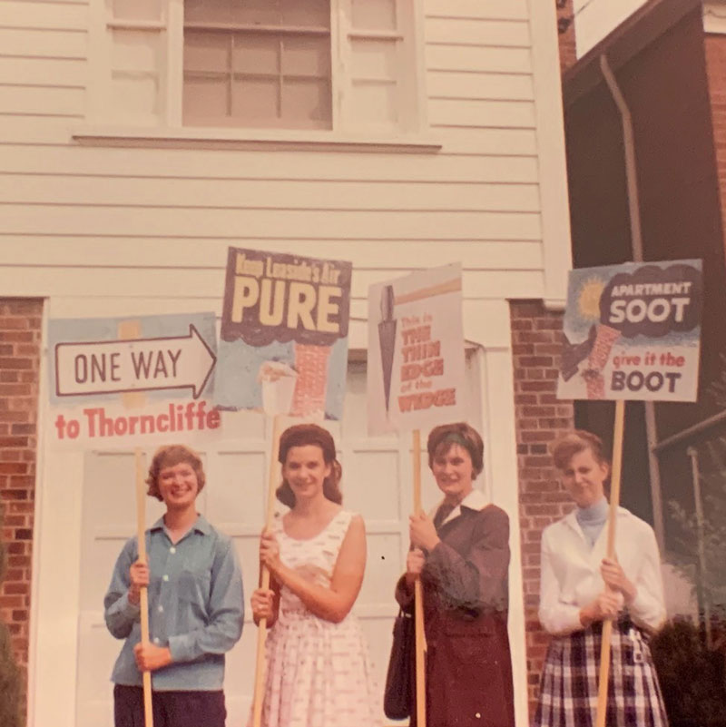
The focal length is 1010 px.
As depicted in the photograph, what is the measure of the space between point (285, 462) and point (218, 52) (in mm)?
2010

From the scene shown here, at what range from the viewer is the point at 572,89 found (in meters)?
5.23

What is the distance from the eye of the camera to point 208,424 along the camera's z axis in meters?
3.77

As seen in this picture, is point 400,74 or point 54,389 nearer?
point 54,389

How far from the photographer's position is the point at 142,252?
4324 millimetres

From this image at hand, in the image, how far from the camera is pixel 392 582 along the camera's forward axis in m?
4.16

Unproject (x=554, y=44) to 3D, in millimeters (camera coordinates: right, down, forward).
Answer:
(883, -1465, 4660)

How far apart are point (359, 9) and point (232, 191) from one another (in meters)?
1.13

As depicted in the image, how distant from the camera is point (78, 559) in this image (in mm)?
4105

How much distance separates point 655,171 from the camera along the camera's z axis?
499 cm

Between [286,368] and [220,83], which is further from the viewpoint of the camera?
[220,83]

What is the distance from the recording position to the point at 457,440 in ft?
12.5

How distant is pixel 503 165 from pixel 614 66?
122 centimetres

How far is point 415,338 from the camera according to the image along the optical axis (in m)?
3.88

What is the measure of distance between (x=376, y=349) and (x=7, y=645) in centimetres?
175

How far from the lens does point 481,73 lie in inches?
182

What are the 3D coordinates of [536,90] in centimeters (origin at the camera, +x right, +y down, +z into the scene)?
(79, -125, 463)

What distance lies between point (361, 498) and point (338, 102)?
5.89 ft

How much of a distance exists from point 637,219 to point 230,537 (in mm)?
2552

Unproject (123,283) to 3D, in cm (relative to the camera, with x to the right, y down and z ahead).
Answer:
(-101, -34, 429)
